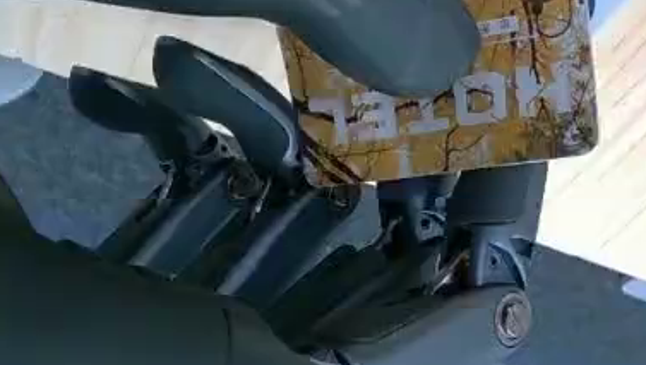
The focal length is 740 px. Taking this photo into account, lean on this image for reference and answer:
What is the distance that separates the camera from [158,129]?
0.152 metres

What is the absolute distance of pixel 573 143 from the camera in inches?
4.52

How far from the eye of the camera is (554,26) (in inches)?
4.25

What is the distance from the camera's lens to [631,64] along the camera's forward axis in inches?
6.70

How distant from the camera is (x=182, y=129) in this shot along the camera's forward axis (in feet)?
0.495

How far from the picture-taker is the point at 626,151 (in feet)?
0.638

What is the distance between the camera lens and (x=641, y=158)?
0.647ft
